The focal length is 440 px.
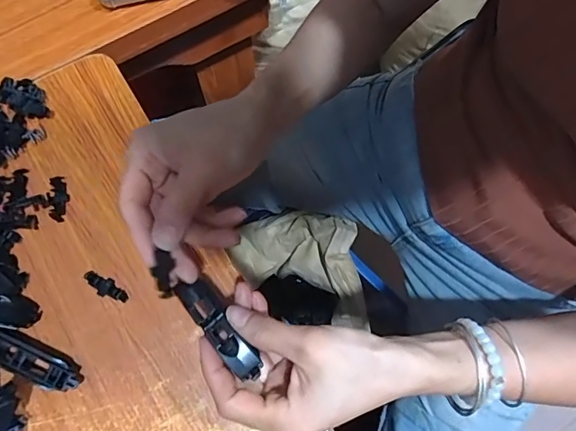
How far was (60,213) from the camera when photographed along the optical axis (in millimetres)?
341

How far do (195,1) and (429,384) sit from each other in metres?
0.367

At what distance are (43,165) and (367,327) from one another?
466 millimetres

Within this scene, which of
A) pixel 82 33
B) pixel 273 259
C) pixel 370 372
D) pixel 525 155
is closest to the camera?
pixel 370 372

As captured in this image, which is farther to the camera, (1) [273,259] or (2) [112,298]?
(1) [273,259]

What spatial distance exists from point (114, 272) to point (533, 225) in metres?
0.324

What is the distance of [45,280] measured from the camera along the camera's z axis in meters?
0.327

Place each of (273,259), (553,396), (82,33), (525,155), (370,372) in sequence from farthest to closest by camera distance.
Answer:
(273,259) → (82,33) → (525,155) → (553,396) → (370,372)

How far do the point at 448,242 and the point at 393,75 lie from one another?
0.213 m

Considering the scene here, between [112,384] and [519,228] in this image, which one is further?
[519,228]

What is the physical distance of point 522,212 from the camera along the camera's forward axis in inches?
13.40

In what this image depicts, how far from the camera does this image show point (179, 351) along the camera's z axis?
31.8 centimetres

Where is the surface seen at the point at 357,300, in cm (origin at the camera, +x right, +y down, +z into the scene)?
(9.8, 12.0, 62.0)

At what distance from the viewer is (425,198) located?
406 millimetres

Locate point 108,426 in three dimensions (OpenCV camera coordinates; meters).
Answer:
(-0.124, 0.146, 0.304)

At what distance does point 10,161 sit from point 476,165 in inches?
14.82

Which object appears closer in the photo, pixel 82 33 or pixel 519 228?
pixel 519 228

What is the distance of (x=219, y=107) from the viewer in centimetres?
27.3

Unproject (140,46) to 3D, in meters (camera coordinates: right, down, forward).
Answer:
(-0.137, -0.157, 0.408)

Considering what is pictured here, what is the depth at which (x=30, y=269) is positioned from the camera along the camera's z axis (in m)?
0.330

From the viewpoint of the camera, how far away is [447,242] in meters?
0.405

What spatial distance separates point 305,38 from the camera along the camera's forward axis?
0.340 m

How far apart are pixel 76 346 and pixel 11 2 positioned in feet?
1.021
